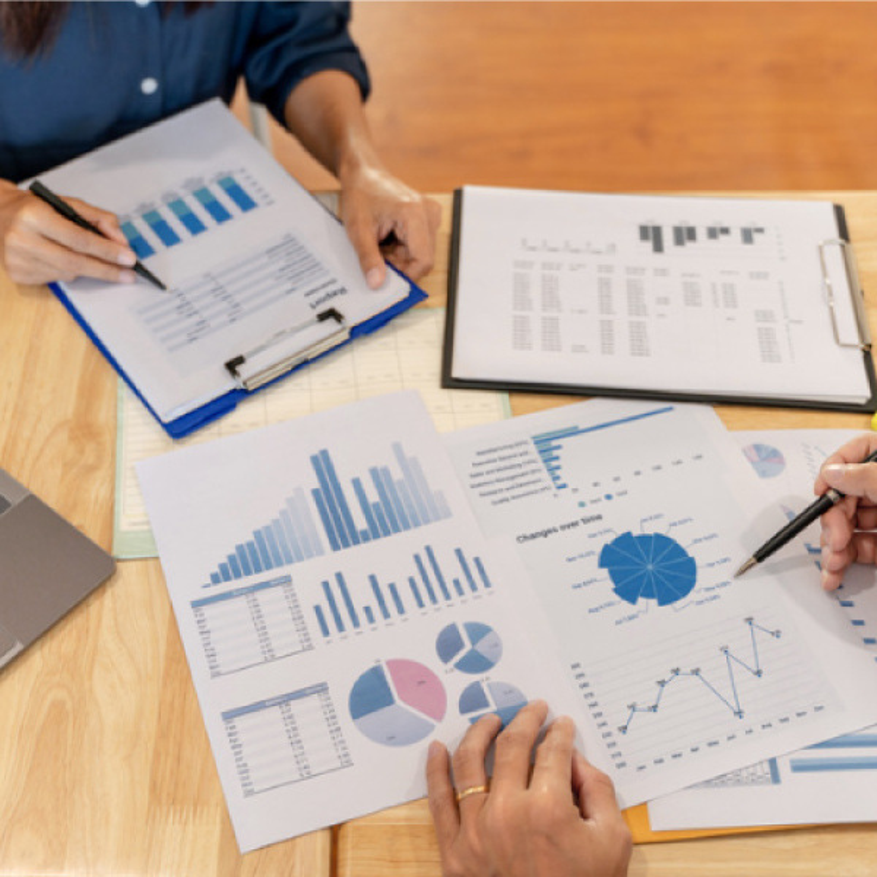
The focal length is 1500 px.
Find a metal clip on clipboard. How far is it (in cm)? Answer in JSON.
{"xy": [288, 350], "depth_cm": 118.6}
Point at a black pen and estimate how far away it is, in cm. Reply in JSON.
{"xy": [85, 224], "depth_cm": 121.0}
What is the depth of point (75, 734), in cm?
101.8
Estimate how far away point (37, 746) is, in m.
1.014
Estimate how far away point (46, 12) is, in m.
1.268
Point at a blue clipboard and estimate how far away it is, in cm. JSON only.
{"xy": [250, 386], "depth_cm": 116.9}
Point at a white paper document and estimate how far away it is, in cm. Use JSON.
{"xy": [339, 611], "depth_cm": 106.2}
